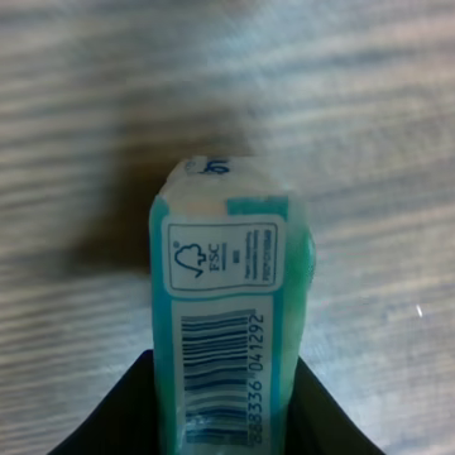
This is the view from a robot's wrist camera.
Calculate the tool-frame translation, excluding approach, that aligns the gripper with the slim teal box at (233, 315). (Unit: centimetres)
Adjust 0.5 cm right and 2.9 cm up.
What's the range from the camera to the slim teal box at (233, 315) (centimetres)?
The camera is 6.8 cm from the slim teal box at (233, 315).
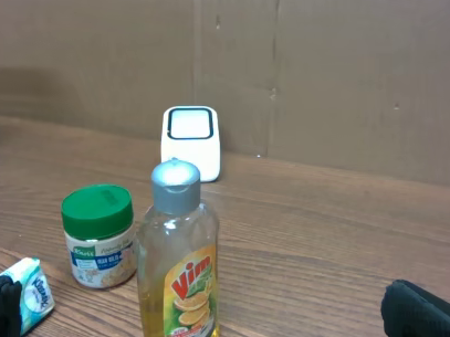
What's the range from the camera to the yellow bottle at (179, 266) (centimetres)?
The camera is 23.1 cm from the yellow bottle at (179, 266).
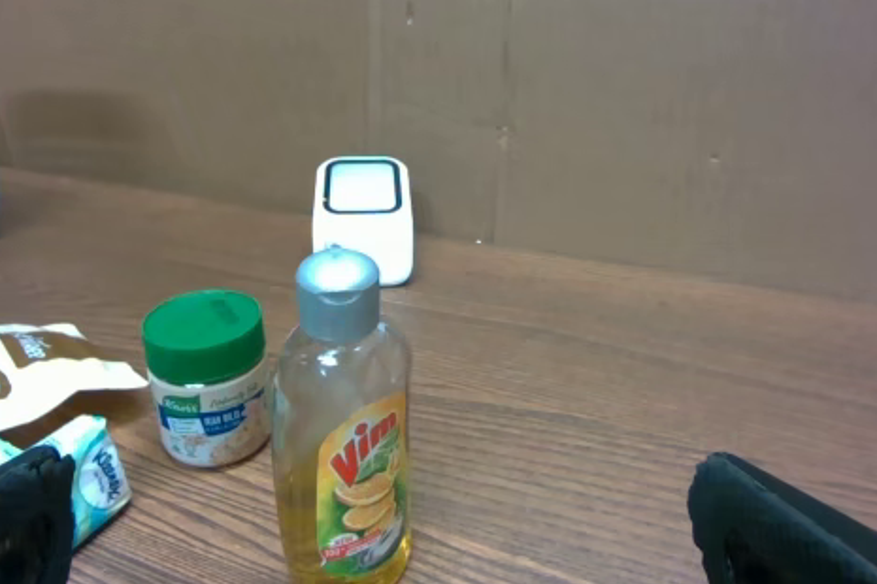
What's the range from the camera to the yellow Vim bottle at (346, 430) (centimetres)?
The camera is 23.1 cm from the yellow Vim bottle at (346, 430).
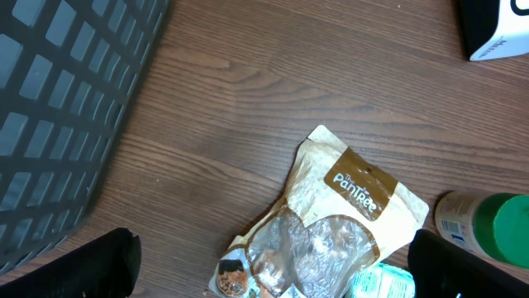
What's the range from the camera to the snack pouch at (331, 223) (centimetres)?
The camera is 28.2 cm from the snack pouch at (331, 223).
